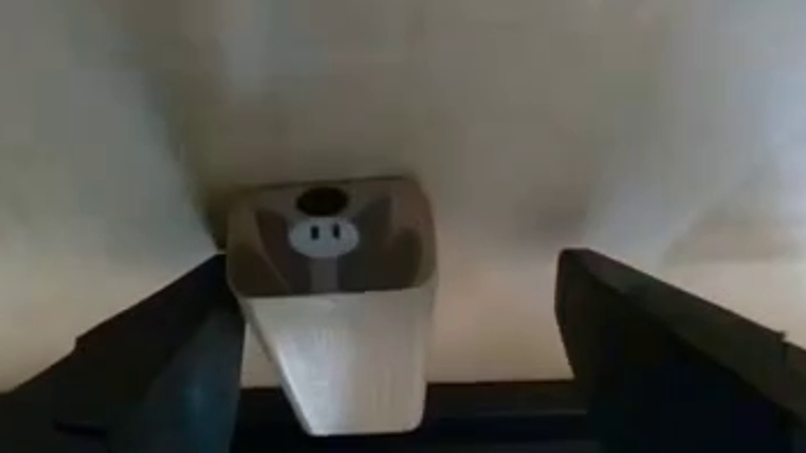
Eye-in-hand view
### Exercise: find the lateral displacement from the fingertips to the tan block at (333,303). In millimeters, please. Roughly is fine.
10 millimeters left.

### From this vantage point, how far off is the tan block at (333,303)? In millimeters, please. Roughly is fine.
93 millimeters.

